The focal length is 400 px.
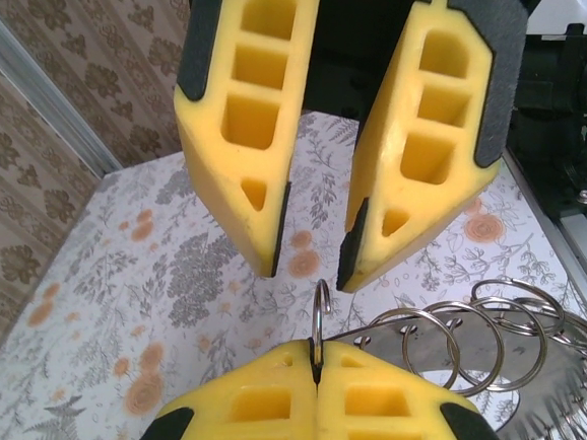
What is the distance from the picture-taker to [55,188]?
0.764 meters

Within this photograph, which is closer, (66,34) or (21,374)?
(21,374)

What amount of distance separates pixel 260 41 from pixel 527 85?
1.213 ft

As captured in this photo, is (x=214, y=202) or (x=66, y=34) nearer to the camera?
(x=214, y=202)

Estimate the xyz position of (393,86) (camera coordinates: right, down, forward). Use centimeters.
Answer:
(2.2, -2.9, 8.4)

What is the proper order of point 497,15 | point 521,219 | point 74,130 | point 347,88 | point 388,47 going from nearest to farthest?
point 497,15, point 388,47, point 347,88, point 521,219, point 74,130

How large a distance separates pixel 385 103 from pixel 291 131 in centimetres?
2.4

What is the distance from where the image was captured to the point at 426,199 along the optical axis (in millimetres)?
80

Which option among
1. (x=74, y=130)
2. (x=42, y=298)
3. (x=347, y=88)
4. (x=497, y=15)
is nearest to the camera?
(x=497, y=15)

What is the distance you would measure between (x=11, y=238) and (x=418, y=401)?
2.517 ft

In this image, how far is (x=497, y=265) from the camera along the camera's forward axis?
377 mm

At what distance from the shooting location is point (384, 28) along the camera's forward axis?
113mm

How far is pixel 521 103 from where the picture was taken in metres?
0.376

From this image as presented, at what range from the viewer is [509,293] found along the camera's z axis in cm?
35.3

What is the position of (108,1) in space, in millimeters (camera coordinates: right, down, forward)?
(-303, -358, 651)

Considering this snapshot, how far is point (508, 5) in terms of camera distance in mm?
86

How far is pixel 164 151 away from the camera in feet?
2.834

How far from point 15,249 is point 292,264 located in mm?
493

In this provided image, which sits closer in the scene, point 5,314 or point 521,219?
point 521,219

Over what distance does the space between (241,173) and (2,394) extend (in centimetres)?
59.0

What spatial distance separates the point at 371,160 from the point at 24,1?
808 millimetres

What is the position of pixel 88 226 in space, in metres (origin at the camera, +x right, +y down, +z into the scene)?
(-0.363, 0.012, 0.712)

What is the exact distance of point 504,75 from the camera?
0.276ft
